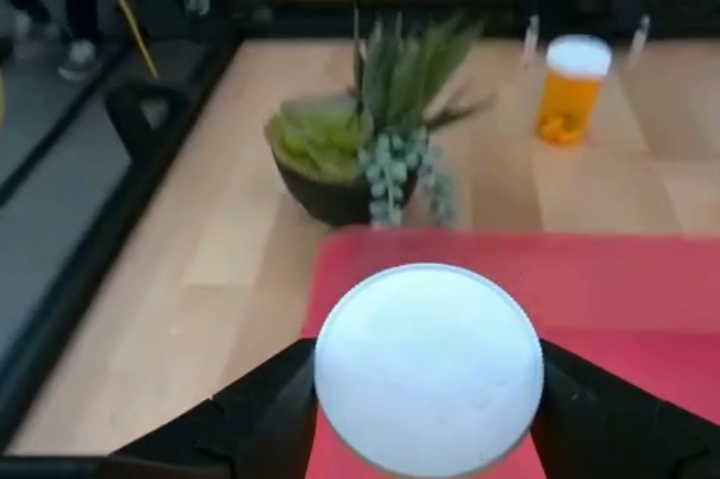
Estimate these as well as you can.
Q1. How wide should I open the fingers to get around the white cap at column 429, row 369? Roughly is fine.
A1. That'd be about 5cm.

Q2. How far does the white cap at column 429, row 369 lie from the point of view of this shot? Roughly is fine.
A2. Somewhere near 10cm.

